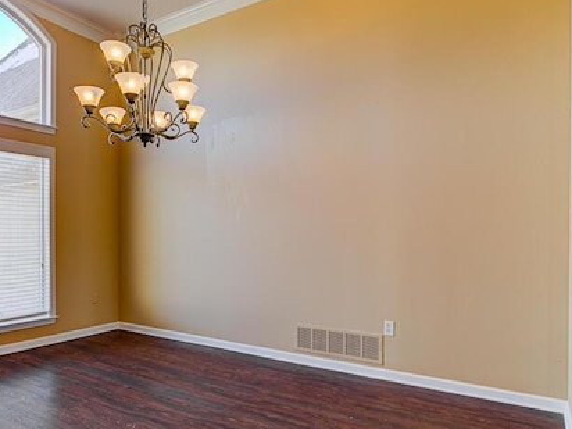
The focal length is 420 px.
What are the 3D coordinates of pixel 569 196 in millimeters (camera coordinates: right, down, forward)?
(1830, -108, 2928)

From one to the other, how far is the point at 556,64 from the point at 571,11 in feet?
1.07

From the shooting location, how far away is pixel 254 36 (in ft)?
13.9

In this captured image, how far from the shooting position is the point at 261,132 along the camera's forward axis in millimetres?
4134

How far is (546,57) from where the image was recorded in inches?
121

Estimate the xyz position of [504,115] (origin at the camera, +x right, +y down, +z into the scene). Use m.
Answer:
(1.53, -0.69, 3.17)

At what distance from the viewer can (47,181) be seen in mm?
4323

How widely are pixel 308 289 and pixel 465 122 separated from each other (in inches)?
72.6

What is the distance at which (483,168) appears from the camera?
10.6 feet

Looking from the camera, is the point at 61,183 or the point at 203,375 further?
the point at 61,183

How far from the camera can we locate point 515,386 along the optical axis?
3.06m

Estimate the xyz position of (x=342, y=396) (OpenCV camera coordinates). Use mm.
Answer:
(409, 1360, 3098)

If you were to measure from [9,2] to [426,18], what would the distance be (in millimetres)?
3937

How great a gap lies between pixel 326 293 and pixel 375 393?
919 millimetres

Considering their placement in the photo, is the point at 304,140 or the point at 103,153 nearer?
the point at 304,140

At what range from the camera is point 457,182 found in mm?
3292

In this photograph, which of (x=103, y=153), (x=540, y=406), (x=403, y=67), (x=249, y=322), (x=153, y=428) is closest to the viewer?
(x=153, y=428)

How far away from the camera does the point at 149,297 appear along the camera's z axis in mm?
4818

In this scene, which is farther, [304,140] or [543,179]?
[304,140]

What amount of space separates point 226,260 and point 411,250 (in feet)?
6.03

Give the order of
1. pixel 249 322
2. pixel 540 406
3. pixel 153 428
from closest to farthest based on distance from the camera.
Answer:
pixel 153 428 < pixel 540 406 < pixel 249 322

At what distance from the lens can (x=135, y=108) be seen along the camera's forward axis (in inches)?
118

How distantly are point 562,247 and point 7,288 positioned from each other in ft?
15.8
